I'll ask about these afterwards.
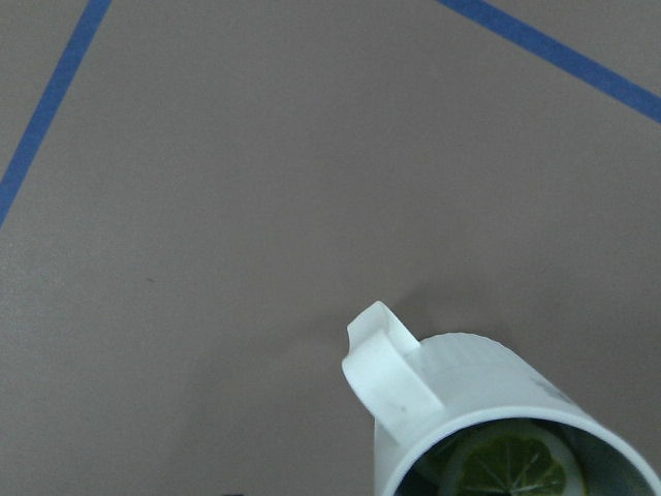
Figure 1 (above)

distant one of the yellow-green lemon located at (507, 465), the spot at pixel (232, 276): spot at pixel (232, 276)
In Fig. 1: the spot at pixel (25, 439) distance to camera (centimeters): 24.0
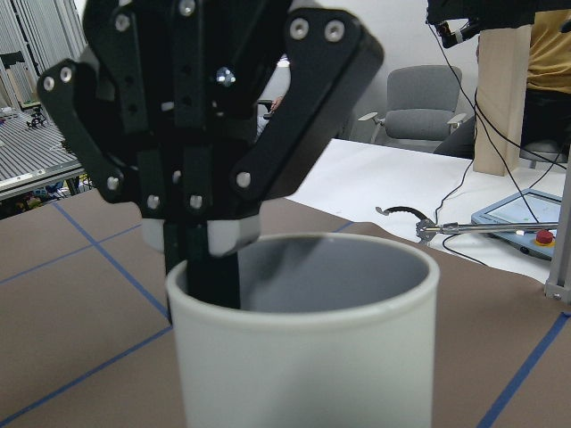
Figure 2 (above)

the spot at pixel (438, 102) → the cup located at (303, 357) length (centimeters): 252.3
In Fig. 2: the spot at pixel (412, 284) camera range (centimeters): 15.6
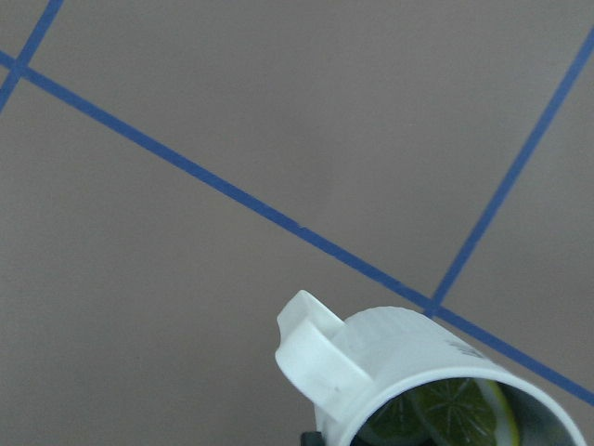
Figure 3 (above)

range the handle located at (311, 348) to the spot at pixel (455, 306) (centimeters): 26.6
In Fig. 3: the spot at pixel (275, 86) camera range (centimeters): 36.4
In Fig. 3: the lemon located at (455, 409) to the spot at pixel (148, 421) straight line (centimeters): 29.5
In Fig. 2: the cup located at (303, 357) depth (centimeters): 11.2
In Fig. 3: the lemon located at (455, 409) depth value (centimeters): 16.7
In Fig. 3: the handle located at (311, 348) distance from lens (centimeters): 14.7
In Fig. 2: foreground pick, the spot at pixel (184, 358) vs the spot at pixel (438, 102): spot at pixel (184, 358)
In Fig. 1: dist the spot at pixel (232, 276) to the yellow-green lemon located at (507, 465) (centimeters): 14.0
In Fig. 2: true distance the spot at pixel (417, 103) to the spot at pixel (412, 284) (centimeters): 251.9
